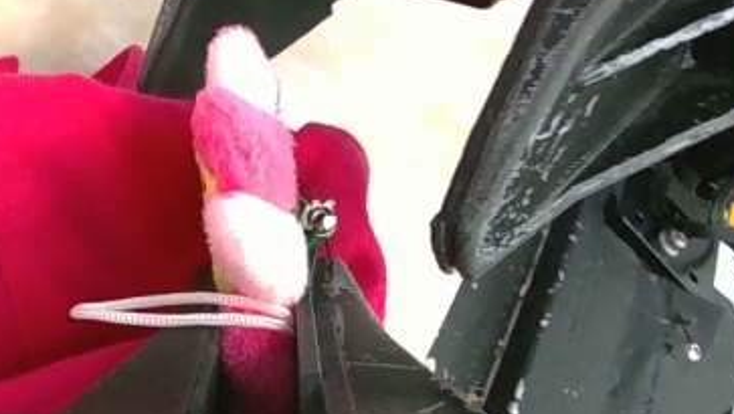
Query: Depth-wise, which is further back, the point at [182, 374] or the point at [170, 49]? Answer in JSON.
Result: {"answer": "point at [170, 49]"}
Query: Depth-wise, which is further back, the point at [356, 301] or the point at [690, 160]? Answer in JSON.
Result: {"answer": "point at [690, 160]"}
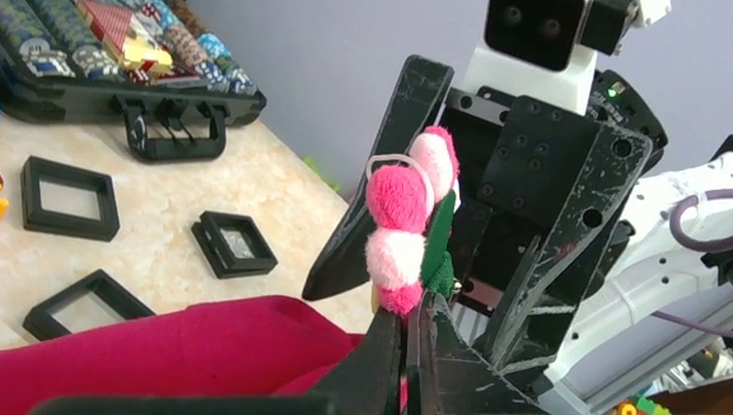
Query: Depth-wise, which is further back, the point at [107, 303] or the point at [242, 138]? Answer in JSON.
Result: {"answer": "point at [242, 138]"}
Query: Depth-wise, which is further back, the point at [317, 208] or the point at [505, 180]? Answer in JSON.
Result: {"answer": "point at [317, 208]"}
